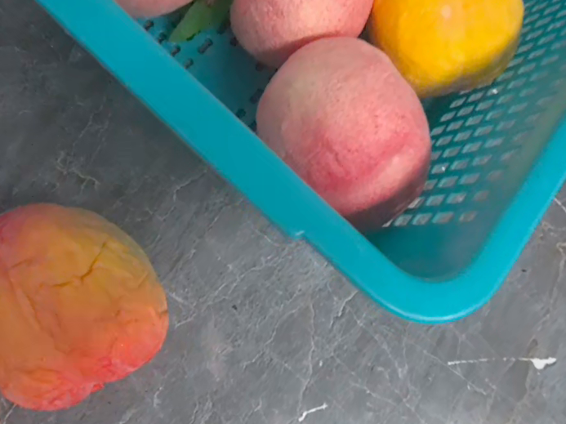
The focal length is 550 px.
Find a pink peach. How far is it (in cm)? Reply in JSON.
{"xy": [341, 119], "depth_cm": 21.2}
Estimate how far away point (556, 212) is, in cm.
32.7
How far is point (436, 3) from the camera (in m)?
0.25
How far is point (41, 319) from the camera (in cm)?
18.5
